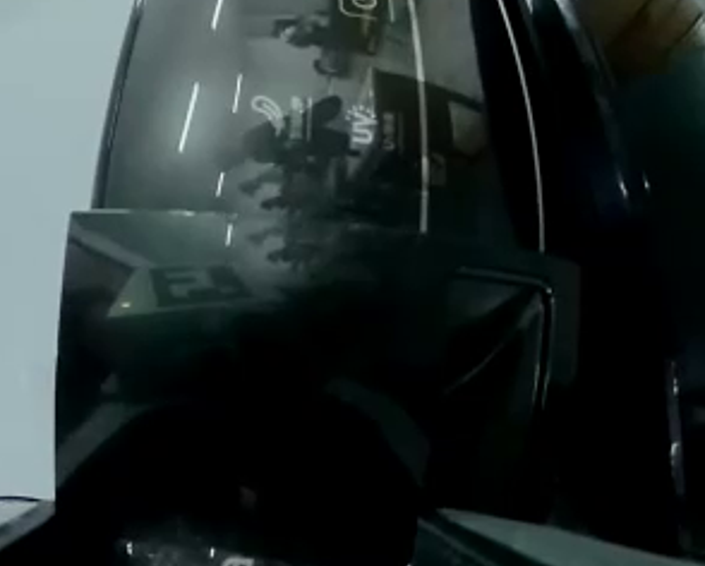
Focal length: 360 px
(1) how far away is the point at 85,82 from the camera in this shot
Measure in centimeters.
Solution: Around 81.0 centimeters
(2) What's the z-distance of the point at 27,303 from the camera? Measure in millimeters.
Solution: Around 665 millimeters
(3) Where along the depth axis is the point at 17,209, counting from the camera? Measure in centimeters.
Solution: Around 68.8 centimeters
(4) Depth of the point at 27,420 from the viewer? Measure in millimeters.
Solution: Around 612 millimeters
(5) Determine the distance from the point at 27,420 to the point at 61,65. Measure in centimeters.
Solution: Around 106.6 centimeters
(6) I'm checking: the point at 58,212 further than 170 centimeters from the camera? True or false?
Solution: False
